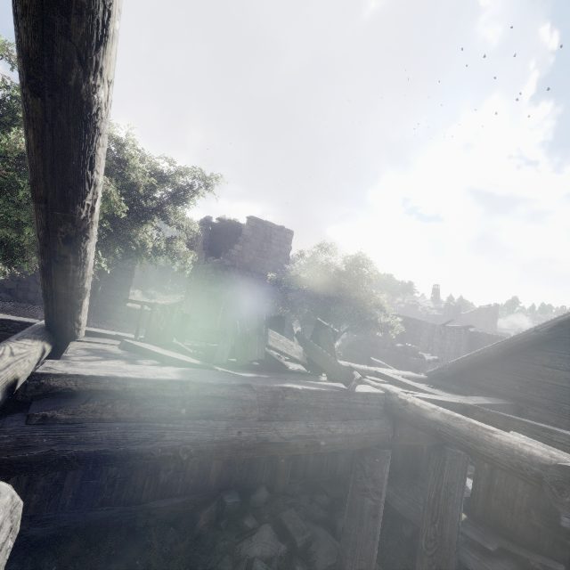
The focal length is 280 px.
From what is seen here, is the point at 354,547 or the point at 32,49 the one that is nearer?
the point at 32,49

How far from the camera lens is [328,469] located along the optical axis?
7270 millimetres

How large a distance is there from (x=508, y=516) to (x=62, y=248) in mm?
9996

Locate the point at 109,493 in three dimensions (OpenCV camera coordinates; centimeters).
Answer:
(-299, 357, 487)

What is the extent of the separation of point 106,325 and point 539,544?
640 inches

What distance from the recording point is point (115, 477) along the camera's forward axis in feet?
16.1

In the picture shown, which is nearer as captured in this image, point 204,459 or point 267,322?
point 204,459

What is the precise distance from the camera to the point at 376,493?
14.2ft

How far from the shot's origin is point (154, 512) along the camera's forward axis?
17.0 feet

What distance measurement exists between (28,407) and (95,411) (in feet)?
1.63

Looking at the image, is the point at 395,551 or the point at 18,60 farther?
the point at 395,551

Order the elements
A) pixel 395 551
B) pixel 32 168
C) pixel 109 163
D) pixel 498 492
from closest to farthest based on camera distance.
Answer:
pixel 32 168 < pixel 395 551 < pixel 498 492 < pixel 109 163

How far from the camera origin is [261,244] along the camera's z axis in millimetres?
21766

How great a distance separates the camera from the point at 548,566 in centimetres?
549

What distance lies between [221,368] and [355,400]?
1.97 meters

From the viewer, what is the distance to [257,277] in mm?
21641

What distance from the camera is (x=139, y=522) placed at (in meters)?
5.07

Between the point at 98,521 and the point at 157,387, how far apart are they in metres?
4.07

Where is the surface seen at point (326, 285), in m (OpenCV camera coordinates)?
(2.20, 0.02, 15.16)

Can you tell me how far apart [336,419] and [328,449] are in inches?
15.0

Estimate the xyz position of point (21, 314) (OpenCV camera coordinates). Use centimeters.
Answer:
(-1105, 125, 1197)

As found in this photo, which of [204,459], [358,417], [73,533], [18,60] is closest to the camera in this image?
[18,60]

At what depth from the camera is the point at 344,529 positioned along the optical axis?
4480mm
